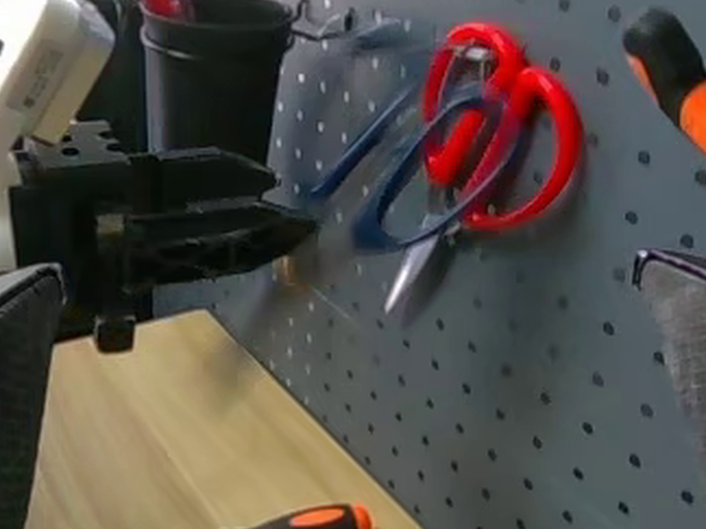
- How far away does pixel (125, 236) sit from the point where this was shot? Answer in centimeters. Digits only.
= 28.3
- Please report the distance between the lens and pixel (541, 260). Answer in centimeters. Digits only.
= 39.6
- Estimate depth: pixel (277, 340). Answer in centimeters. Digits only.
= 64.4
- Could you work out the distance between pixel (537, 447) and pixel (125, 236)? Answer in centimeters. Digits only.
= 25.6
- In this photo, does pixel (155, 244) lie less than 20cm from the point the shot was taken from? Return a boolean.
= False
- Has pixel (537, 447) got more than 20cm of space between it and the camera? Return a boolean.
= True
